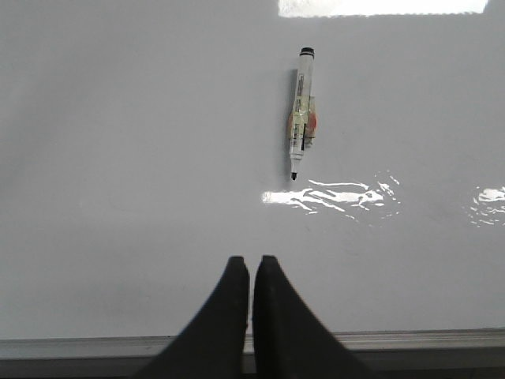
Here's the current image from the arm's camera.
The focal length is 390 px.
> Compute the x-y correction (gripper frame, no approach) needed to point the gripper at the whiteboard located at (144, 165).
4.3 in to the left, 2.5 in down
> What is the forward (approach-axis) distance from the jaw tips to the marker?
11.4 in
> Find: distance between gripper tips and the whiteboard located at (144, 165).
12.3 in
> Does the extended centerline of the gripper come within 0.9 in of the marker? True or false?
false
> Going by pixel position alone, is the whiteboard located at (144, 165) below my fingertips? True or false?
false
